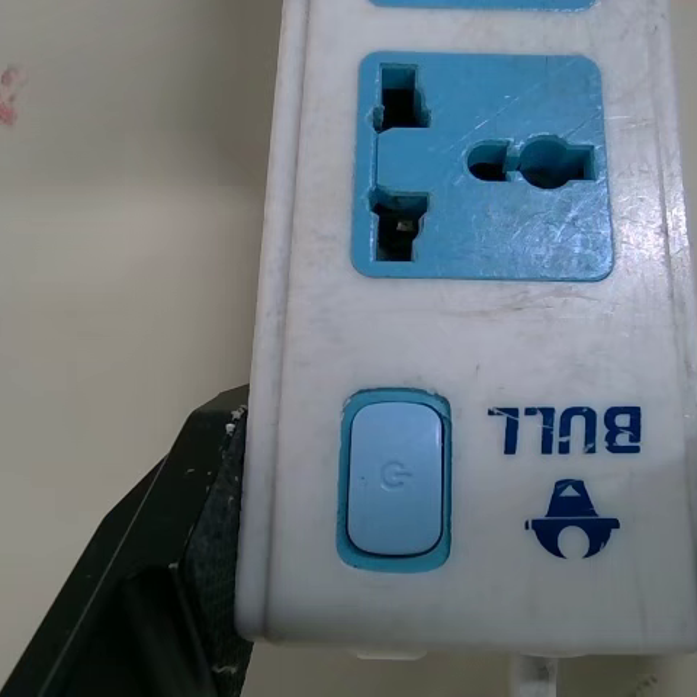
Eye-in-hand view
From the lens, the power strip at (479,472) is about 71 millimeters away.
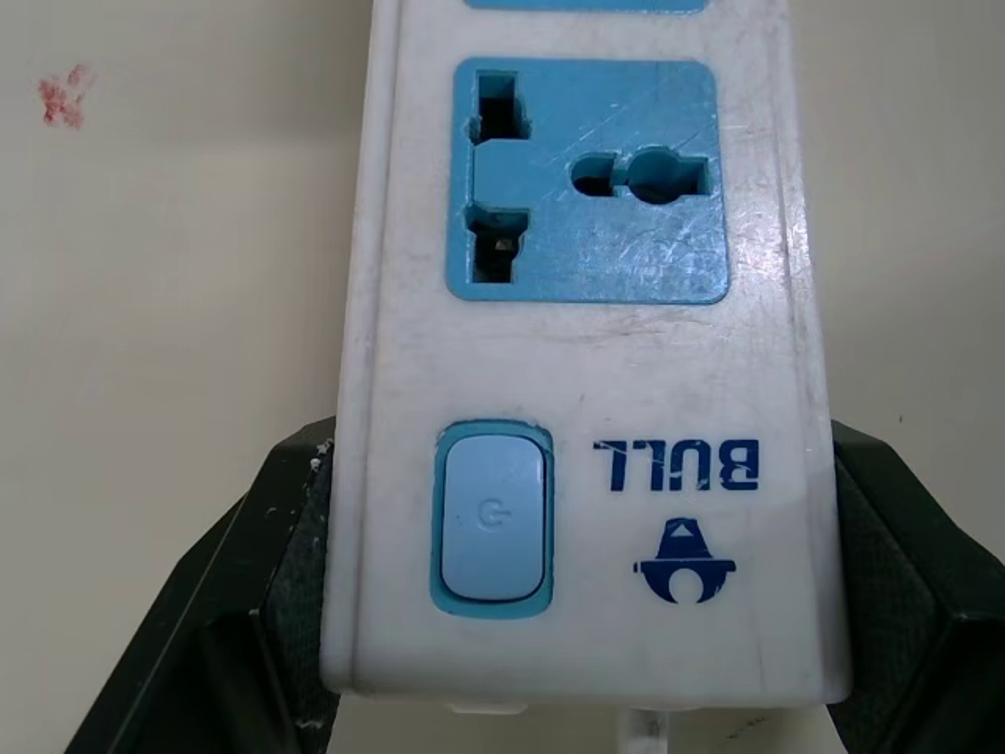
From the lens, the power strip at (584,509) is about 70 millimeters away.
